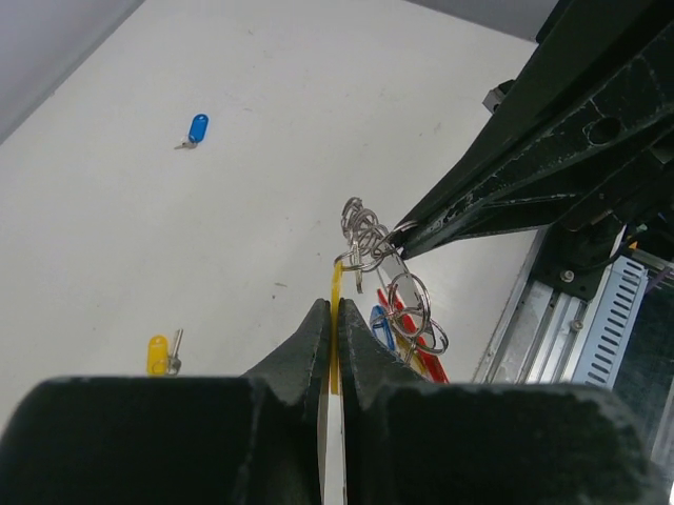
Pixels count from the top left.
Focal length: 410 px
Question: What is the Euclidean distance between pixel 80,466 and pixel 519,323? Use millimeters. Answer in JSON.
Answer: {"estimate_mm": 475}

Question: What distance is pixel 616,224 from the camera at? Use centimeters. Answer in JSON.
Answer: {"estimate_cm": 44.7}

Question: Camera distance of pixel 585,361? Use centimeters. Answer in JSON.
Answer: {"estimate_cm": 42.9}

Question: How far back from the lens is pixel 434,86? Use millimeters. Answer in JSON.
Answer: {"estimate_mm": 574}

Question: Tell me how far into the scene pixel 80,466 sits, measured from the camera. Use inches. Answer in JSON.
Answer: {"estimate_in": 1.2}

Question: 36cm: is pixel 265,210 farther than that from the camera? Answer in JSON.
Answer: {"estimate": true}

